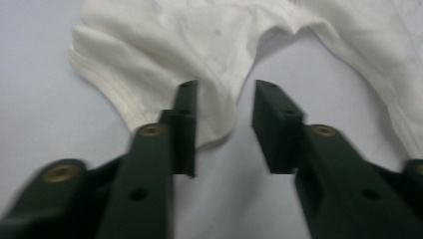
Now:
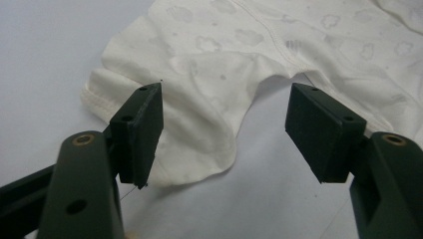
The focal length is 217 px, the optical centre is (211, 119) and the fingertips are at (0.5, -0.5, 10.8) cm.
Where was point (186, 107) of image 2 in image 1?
[178, 67]
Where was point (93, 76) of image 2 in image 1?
[75, 34]
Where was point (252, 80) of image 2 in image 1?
[252, 34]
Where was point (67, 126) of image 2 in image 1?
[56, 91]
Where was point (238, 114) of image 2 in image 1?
[239, 74]
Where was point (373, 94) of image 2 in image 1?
[385, 50]
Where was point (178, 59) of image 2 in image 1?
[166, 13]
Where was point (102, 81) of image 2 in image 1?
[85, 40]
